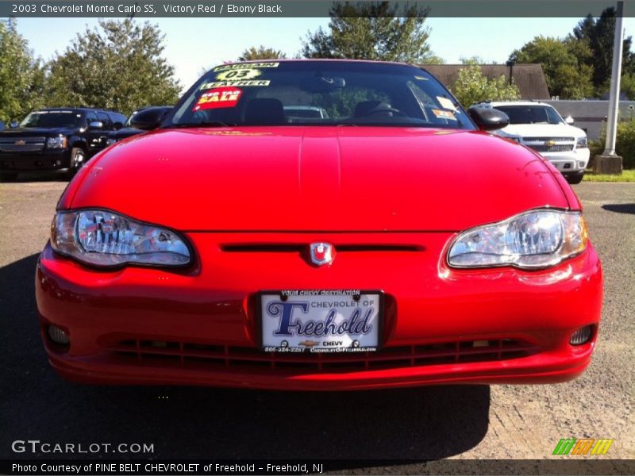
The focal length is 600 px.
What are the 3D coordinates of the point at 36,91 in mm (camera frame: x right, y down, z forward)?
(-10334, -5378, 22188)

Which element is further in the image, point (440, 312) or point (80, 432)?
point (80, 432)

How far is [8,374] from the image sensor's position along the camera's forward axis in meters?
2.70

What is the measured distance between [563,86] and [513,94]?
52.4m

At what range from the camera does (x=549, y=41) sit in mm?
75625

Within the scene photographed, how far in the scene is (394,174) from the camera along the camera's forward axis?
212cm

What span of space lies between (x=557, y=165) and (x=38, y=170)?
9652 mm

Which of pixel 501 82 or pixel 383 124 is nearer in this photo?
pixel 383 124

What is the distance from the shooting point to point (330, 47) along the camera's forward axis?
1280 inches

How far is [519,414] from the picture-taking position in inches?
94.0

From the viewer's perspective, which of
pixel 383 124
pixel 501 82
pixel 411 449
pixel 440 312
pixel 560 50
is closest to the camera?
pixel 440 312

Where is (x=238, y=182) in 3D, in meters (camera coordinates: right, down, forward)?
(-0.27, -0.19, 2.05)

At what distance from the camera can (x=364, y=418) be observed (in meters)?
2.32

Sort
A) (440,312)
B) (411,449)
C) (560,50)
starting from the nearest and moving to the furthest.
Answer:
(440,312), (411,449), (560,50)

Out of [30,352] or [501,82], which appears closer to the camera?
[30,352]

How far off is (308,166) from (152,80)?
1246 inches

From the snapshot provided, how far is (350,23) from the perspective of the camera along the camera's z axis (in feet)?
105

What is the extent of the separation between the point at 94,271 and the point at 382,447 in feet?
3.77

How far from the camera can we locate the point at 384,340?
1.82 metres

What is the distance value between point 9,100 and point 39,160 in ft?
25.1

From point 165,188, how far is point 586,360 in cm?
152

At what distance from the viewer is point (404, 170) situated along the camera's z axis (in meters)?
2.14

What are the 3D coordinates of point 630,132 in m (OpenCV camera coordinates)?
(7.84, -2.65, 15.12)
